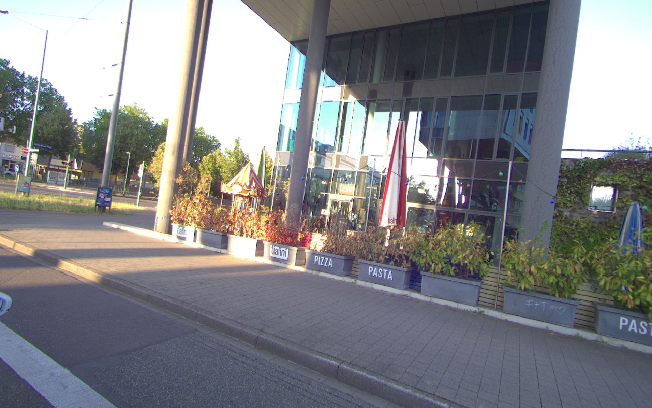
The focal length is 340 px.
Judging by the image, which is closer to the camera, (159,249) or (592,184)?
(159,249)

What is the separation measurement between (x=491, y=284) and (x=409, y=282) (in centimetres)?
148

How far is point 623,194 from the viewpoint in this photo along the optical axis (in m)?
15.5

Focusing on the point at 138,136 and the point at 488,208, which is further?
the point at 138,136

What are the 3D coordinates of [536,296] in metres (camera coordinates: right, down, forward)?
(3.37, 1.42, 5.32)

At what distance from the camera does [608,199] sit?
16126 mm

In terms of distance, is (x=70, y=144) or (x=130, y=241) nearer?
(x=130, y=241)

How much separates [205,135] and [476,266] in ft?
251

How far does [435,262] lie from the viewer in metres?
6.15

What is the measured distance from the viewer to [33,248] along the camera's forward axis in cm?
676

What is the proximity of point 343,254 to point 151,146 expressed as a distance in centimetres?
6804

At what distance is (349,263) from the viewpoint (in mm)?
7221

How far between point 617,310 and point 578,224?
45.6 ft

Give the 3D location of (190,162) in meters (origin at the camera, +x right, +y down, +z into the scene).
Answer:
(-5.57, -1.63, 13.90)

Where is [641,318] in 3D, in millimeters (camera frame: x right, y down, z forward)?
(4432, 1541, 4670)

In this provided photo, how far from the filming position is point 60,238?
8230mm

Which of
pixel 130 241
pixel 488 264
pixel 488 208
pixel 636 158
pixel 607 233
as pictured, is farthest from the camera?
pixel 636 158

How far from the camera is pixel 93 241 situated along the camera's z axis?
323 inches

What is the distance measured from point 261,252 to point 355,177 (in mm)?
11769

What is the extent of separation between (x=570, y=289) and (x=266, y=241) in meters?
6.13

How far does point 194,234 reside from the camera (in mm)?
9572

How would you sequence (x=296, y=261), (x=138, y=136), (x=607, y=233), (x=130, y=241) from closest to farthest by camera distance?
(x=296, y=261) < (x=130, y=241) < (x=607, y=233) < (x=138, y=136)

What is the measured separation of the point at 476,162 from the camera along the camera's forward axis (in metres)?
14.1
